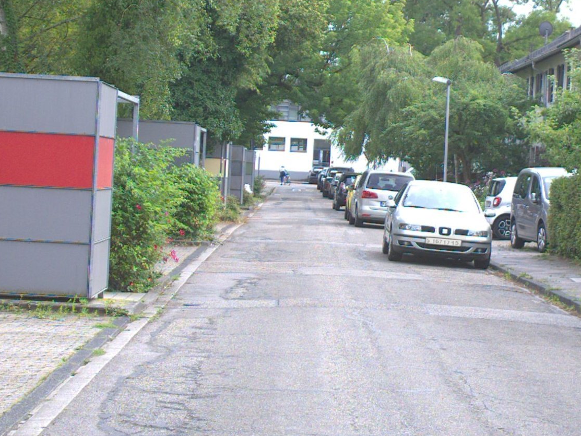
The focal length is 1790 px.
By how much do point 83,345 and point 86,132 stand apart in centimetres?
392

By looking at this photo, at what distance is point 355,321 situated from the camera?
57.7 ft

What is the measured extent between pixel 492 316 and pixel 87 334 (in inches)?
210

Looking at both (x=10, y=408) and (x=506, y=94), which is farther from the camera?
(x=506, y=94)

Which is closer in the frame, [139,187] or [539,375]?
[539,375]

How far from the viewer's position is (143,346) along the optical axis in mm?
15007

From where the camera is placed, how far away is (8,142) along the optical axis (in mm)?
18124

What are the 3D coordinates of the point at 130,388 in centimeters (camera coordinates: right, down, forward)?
(-110, 116, 1234)

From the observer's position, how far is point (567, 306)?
866 inches

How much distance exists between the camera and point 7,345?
572 inches

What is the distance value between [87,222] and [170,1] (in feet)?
50.6

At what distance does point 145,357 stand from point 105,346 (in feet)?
2.25

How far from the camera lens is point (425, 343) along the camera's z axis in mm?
15702

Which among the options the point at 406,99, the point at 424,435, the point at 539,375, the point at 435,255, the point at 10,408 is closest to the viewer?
the point at 424,435

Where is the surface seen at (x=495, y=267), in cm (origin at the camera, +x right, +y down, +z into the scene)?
(342, 82, 2990)

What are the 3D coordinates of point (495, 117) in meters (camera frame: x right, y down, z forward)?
(6.96, -3.41, 60.68)

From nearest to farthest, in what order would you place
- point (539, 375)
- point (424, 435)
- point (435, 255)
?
point (424, 435) < point (539, 375) < point (435, 255)

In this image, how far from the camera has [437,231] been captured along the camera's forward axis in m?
30.1

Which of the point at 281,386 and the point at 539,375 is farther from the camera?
the point at 539,375

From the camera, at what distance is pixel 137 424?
10621 millimetres

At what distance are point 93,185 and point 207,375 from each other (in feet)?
18.0

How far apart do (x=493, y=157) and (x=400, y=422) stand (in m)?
59.7

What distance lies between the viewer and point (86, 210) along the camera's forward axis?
714 inches
